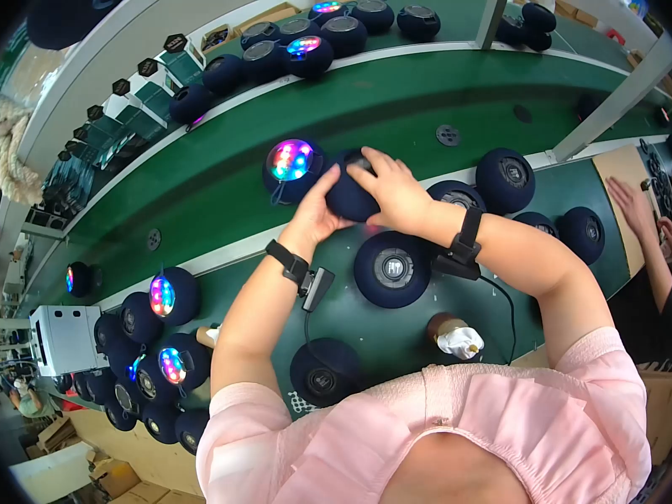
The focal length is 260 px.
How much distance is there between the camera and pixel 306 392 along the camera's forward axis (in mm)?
412

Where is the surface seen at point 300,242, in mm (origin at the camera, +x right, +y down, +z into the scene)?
(-51, -13, 368)

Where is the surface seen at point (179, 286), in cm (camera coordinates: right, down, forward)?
(-39.0, 8.4, 55.2)

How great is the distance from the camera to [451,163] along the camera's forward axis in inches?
19.67

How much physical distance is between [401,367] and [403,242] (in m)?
0.24

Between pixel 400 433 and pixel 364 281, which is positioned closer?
pixel 400 433

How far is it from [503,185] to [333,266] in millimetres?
377

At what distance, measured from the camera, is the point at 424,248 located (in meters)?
0.42

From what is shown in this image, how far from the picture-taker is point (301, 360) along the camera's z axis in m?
0.42

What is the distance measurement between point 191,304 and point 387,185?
523mm

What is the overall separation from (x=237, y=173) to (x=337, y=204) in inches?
14.49

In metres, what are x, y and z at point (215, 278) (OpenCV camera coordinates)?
(-0.281, 0.061, 0.555)

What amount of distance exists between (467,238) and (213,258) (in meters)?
0.53

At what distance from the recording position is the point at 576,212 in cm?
37.8

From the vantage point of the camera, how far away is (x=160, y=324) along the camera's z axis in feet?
1.82

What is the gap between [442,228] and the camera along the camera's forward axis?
0.980 ft

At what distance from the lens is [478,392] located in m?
0.20

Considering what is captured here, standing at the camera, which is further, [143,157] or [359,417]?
[143,157]

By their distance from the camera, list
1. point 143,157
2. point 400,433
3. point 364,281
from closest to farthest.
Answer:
point 400,433, point 364,281, point 143,157

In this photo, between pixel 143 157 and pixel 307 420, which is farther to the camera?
pixel 143 157

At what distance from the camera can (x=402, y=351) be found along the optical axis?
46.8 centimetres

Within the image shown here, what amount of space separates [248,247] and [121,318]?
0.42 meters

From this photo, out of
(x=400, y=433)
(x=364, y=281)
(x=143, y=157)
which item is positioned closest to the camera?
(x=400, y=433)
